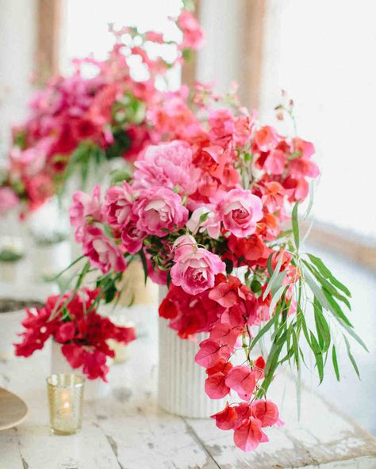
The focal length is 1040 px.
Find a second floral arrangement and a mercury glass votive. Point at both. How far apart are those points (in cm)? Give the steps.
Second floral arrangement: at (220, 251), depth ≈ 119.5 cm
Mercury glass votive: at (65, 402), depth ≈ 122.7 cm
Difference in the image plane ≈ 25.5 cm
Depth difference = 122.7 − 119.5 = 3.2 cm
Distance = √(difference in the image plane² + depth difference²) = √(25.5² + 3.2²) = 25.7 cm
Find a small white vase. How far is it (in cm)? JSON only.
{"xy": [182, 375], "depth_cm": 128.8}
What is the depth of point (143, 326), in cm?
162.3
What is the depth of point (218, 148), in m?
1.205
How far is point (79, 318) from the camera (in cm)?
131.7
